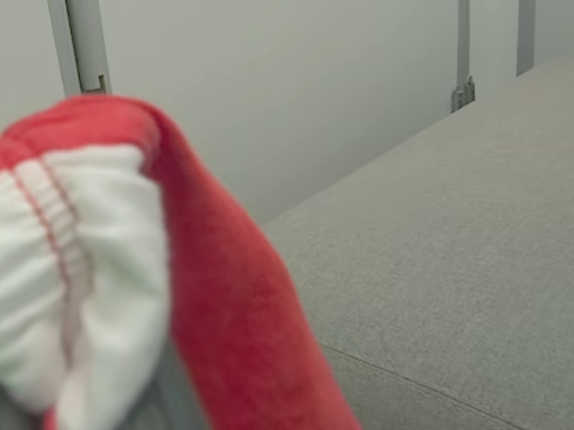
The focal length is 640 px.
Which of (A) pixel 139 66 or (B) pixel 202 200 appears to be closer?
(B) pixel 202 200

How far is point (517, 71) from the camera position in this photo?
1.637 metres

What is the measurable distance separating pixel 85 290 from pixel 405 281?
531mm

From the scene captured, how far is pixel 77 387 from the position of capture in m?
0.064

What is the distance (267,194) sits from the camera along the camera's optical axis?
1133 millimetres

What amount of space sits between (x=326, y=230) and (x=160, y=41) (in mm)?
361

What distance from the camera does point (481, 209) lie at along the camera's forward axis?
0.677 metres

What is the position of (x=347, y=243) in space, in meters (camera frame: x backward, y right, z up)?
(-0.647, 0.052, -0.025)

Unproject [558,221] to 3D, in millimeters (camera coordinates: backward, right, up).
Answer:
(-649, 225, -2)

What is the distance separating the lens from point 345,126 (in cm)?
129.8

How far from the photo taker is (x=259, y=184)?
1.108 metres

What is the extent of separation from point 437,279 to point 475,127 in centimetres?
38.4

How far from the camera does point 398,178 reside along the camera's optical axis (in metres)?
0.776

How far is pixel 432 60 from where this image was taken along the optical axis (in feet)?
5.048

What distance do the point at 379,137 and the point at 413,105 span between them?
147 mm

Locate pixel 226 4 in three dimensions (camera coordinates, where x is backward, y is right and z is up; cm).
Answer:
(-94.2, -8.2, 31.0)

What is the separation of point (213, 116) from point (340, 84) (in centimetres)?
35.5

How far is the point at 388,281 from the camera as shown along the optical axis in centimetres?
58.8

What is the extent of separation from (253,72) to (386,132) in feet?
1.563
